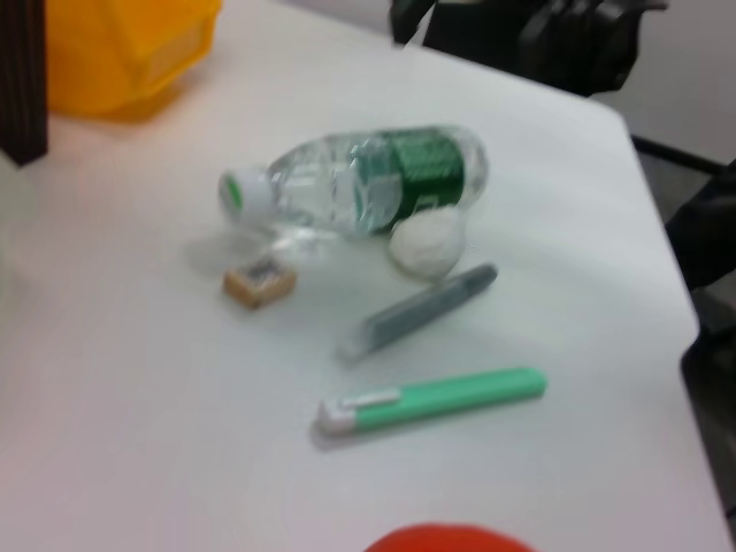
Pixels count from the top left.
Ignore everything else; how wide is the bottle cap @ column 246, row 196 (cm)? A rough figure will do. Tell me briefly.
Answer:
3 centimetres, roughly.
